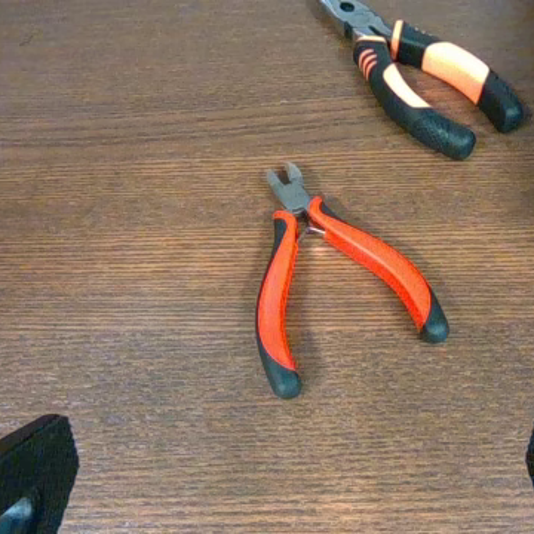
Q1. left or right for the red pliers at pixel (368, 251)
(A) right
(B) left
A1. A

Q2. If the end effector travels 6.2 centimetres straight along where it's pointed, does it stop short of the red pliers at pixel (368, 251)?
(A) Yes
(B) No
A2. A

